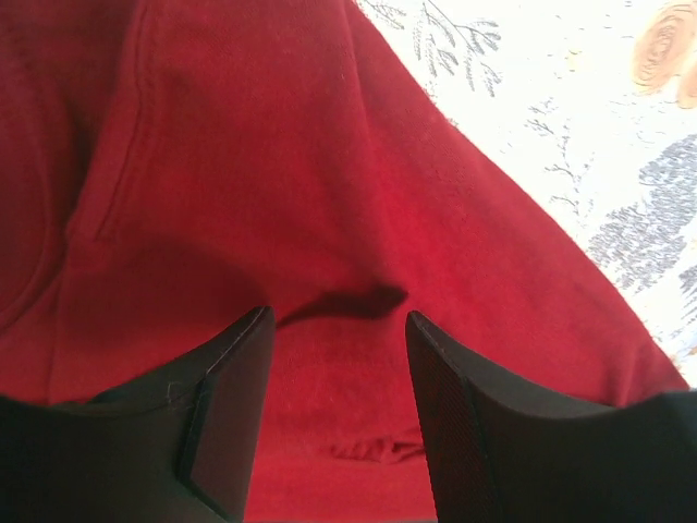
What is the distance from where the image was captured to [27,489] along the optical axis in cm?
4.0

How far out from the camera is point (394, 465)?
0.26 m

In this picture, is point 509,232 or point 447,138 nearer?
point 447,138

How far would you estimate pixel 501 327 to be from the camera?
9.59 inches

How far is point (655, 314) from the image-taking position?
1.114 ft

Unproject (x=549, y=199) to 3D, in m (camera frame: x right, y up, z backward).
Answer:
(0.102, 0.032, -0.207)

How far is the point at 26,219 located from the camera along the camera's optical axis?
4.52 inches

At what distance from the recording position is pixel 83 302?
5.16 inches

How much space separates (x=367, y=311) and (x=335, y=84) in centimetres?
9.5

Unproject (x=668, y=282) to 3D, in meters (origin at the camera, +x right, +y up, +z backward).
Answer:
(0.245, -0.013, -0.315)

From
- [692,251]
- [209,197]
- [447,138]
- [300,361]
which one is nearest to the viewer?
[209,197]

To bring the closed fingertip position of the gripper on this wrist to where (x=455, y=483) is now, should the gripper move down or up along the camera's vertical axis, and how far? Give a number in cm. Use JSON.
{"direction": "down", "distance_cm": 2.5}

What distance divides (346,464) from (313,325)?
11.2cm

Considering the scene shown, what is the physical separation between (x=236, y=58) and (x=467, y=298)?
157 mm

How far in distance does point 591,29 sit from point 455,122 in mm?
63

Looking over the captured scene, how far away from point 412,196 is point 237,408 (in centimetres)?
10.4

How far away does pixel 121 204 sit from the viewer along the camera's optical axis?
0.12 metres

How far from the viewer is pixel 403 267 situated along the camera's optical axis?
7.16 inches

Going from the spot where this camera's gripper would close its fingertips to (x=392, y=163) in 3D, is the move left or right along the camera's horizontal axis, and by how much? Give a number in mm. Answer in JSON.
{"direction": "right", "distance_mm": 21}

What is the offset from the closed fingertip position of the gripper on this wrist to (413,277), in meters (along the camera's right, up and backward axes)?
(0.034, 0.013, -0.039)

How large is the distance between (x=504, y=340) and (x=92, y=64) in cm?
23.5

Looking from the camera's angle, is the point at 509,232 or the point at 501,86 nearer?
the point at 501,86

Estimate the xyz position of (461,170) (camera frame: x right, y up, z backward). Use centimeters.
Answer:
(4.8, 3.8, -16.9)

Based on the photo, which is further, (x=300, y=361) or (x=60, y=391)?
(x=300, y=361)

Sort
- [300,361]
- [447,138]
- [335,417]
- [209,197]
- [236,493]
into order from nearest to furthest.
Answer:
1. [236,493]
2. [209,197]
3. [447,138]
4. [300,361]
5. [335,417]

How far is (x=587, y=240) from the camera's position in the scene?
240 mm

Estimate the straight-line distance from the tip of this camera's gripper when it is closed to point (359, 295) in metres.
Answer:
0.03
